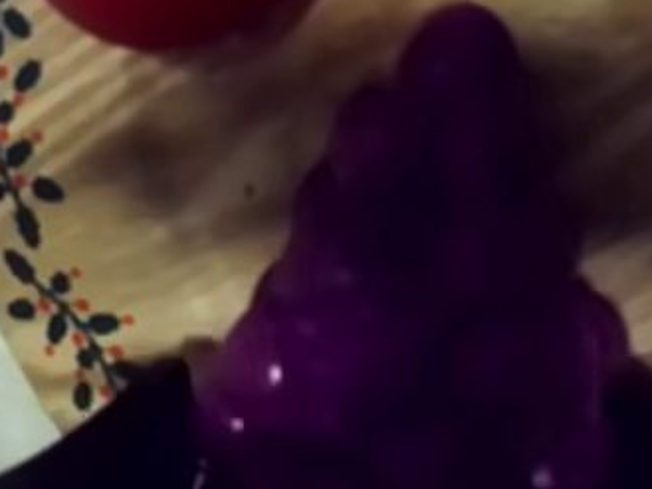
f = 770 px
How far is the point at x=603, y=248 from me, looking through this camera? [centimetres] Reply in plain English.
Roughly 13.3cm from the viewpoint.

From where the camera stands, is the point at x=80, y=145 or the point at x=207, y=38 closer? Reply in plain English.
It's the point at x=207, y=38.

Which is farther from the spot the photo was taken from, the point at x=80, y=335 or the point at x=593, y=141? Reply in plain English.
My answer is the point at x=80, y=335.

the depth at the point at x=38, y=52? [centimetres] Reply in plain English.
Around 14.6cm.

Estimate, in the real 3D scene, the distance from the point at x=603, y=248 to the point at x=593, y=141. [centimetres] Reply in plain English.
Roughly 2.0cm.

